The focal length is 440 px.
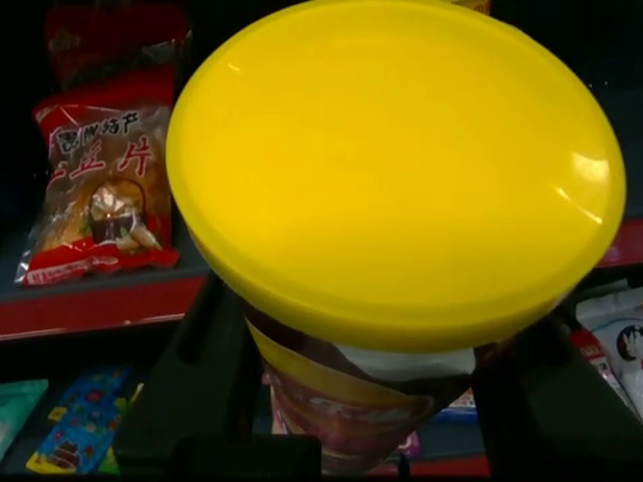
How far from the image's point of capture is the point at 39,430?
790 millimetres

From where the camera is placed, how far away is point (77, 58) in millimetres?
559

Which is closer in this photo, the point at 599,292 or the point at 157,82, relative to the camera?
the point at 157,82

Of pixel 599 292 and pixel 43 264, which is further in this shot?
pixel 599 292

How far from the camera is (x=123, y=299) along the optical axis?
41.4 cm

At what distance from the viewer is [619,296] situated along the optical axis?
0.731m

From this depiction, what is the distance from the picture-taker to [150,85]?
0.519 metres

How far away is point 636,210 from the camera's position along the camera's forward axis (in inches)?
14.43

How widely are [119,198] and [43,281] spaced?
119 mm

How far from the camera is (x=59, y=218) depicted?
44.8 cm

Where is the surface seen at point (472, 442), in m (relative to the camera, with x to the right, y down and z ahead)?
(0.224, 0.299, 0.637)

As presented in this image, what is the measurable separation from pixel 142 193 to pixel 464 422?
1.817 ft

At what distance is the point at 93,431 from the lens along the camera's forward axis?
28.79 inches

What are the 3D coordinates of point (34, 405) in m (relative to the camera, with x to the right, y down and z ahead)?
(-0.553, 0.316, 0.829)

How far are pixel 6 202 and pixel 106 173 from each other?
9.82 inches

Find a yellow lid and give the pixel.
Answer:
(398,159)

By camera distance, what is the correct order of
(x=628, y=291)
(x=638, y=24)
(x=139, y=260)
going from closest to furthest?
(x=139, y=260)
(x=638, y=24)
(x=628, y=291)
